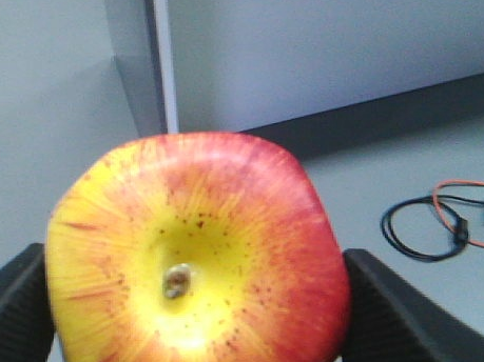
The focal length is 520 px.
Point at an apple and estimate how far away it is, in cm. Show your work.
Location: (195, 276)
Edge pixels: (47, 277), (347, 277)
Size in pixels = 347 - 47 = 300 px
True size ~ 6.0 cm
Depth = focal length * true size / size in pixels = 520 * 6.0 / 300 = 10.4 cm
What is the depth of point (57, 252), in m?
0.105
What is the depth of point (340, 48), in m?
1.405
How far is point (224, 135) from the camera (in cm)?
11.7
